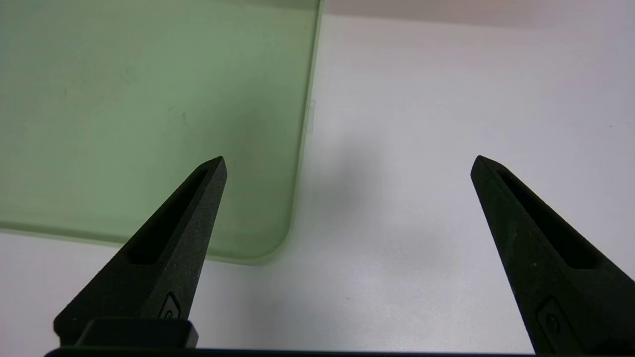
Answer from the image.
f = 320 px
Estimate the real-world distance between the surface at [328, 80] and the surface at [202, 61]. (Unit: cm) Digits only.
11.6

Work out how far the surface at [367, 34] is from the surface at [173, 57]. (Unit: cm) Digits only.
17.7

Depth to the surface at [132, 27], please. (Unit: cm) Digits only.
29.8

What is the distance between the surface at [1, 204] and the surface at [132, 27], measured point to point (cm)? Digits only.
19.1

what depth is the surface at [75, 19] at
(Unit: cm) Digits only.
30.2

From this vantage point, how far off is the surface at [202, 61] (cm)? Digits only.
29.0

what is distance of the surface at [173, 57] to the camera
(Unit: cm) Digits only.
29.1

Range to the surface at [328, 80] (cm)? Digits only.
28.3

